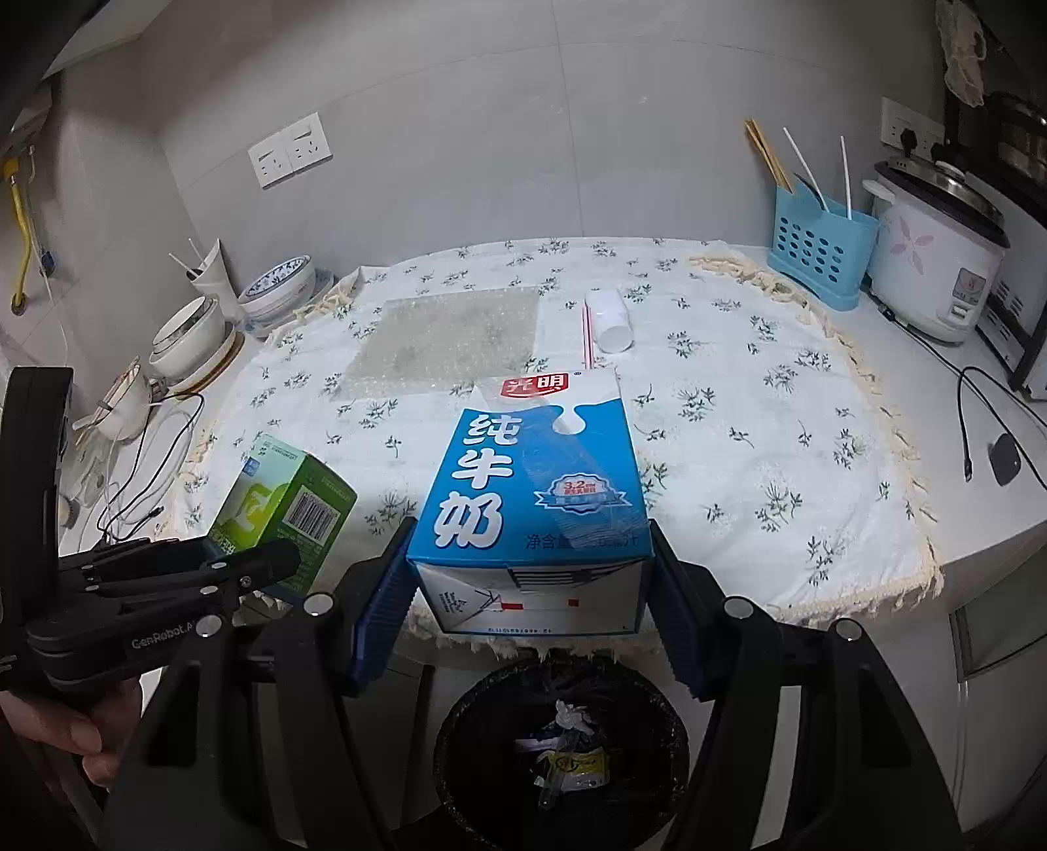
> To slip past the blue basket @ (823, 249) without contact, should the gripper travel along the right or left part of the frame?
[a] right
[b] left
b
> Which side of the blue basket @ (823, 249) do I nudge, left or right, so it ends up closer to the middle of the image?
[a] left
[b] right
b
